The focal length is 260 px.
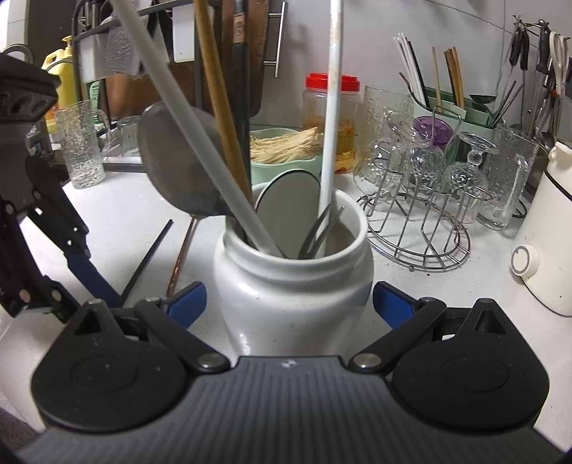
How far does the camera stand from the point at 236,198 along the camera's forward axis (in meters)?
0.087

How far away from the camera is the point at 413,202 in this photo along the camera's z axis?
0.341 m

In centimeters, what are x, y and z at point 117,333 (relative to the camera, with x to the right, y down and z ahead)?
(-4.9, 3.2, 5.8)

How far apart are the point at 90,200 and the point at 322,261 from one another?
43.9cm

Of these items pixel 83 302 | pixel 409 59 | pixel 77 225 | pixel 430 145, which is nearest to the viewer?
pixel 77 225

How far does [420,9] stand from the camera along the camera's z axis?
0.326m

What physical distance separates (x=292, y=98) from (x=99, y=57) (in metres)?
0.396

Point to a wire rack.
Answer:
(418, 228)

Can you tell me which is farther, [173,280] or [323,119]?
[323,119]

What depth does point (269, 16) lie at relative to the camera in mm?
370

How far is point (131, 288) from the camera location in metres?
0.223

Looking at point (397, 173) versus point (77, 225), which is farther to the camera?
point (397, 173)

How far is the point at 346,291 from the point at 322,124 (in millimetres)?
356

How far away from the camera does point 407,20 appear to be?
0.346 metres

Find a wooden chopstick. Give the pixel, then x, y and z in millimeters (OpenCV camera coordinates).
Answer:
[218, 100], at (-27, -46, 92)

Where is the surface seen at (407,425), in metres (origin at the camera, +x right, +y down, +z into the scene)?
(0.022, 0.039, 0.035)

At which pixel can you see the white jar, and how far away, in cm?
[293, 296], 9.3 cm

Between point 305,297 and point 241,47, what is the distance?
117 mm

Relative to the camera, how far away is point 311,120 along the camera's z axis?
1.365 ft

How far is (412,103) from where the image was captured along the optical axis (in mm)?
359

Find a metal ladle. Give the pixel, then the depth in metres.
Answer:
[179, 171], 0.093 metres
